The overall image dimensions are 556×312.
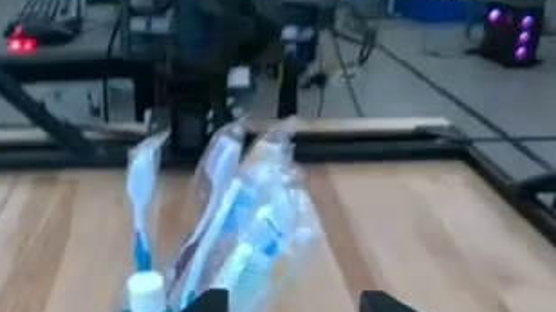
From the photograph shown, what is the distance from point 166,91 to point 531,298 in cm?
46.7

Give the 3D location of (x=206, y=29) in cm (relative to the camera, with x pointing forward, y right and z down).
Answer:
(48.8, -5.9, -10.2)

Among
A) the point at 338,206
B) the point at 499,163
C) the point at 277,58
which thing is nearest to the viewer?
the point at 277,58

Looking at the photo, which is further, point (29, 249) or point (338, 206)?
point (338, 206)

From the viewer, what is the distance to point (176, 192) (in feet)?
2.23

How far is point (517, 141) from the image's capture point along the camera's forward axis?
11.212 feet

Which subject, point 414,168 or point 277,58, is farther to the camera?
point 414,168

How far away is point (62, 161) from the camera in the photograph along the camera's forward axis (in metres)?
0.73

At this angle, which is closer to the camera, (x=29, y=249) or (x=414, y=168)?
(x=29, y=249)

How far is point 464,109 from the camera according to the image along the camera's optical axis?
12.754 feet

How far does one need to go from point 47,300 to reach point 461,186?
0.49 meters

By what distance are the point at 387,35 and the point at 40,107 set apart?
528.5 centimetres

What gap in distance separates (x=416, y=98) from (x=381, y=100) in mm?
235

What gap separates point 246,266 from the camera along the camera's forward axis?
0.812 feet

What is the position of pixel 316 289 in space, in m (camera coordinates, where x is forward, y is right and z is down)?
(0.512, 0.034, 0.118)

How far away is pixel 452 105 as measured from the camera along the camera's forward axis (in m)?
3.96

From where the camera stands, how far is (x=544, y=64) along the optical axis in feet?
16.58

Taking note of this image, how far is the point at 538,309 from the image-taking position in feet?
1.64

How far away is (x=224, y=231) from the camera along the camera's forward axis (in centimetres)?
29.1

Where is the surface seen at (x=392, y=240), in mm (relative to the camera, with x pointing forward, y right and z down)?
(597, 115, 87)

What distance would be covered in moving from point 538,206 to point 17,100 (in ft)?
1.99

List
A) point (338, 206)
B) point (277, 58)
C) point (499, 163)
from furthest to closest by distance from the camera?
point (499, 163), point (338, 206), point (277, 58)

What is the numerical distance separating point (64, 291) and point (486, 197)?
1.584 feet
